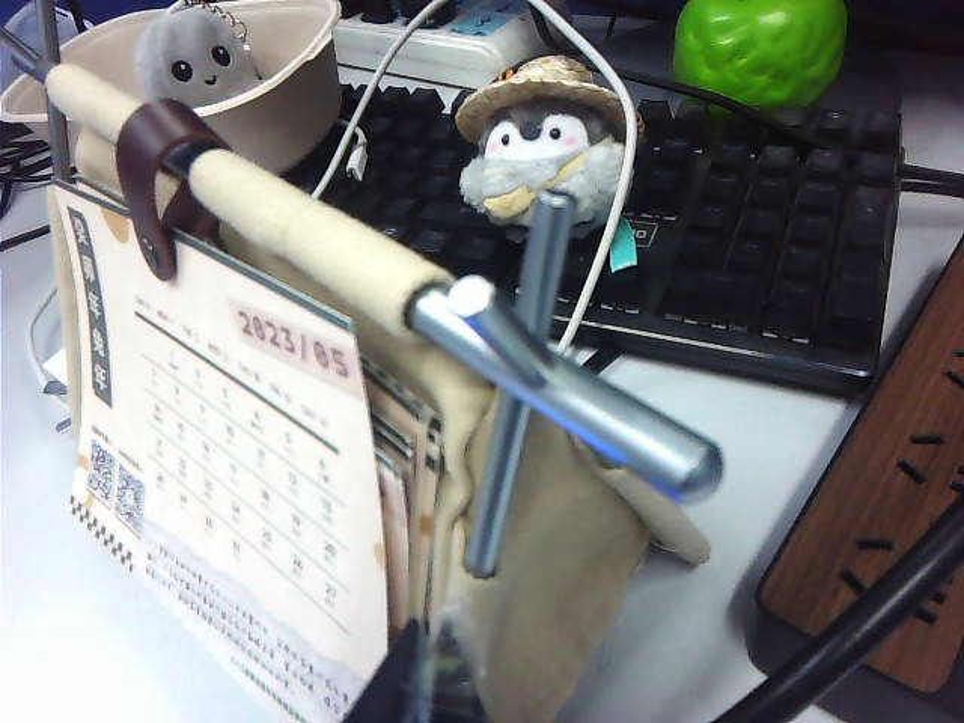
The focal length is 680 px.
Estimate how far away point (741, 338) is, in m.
0.253
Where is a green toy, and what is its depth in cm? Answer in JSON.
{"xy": [768, 53], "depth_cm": 31.4}
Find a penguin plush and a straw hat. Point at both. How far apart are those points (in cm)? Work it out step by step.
Penguin plush: pixel (547, 128), depth: about 25.8 cm
Straw hat: pixel (553, 76), depth: about 26.3 cm
Difference in the image plane: about 2.2 cm
Depth difference = 26.3 - 25.8 = 0.5 cm
Total distance = sqrt(difference in the image plane^2 + depth difference^2) = sqrt(2.2^2 + 0.5^2) = 2.3 cm
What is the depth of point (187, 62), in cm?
33.4
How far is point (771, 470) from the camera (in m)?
0.239
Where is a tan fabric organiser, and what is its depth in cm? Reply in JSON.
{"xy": [312, 255], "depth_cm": 11.3}
